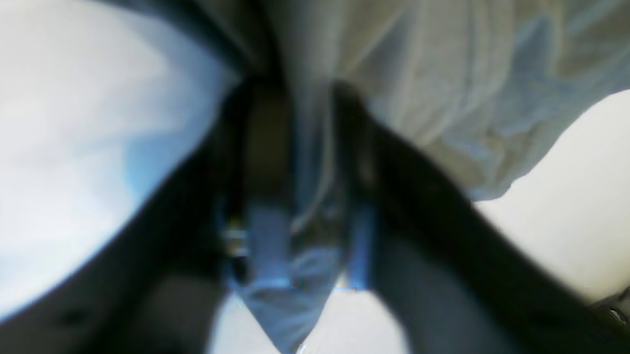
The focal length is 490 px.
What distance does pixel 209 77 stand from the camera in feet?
0.366

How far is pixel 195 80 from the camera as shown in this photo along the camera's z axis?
11.1cm

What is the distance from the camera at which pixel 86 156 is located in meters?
0.113

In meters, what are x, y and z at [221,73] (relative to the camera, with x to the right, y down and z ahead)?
(-0.022, -0.024, 0.111)

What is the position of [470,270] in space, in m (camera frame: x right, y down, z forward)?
(0.021, 0.013, 0.067)

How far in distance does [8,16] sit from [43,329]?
56 mm

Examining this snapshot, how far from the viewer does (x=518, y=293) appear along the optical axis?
64 millimetres

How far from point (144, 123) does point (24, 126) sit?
0.082ft

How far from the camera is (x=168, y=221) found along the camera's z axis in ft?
0.249

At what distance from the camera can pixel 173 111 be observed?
115mm

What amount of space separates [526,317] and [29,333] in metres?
0.058

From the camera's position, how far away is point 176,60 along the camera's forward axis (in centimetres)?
10.4

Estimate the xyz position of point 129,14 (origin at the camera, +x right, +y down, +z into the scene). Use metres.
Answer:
(-0.036, -0.031, 0.092)

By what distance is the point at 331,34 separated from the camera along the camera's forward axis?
0.104m

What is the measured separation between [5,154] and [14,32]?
38 millimetres

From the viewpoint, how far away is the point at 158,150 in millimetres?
122
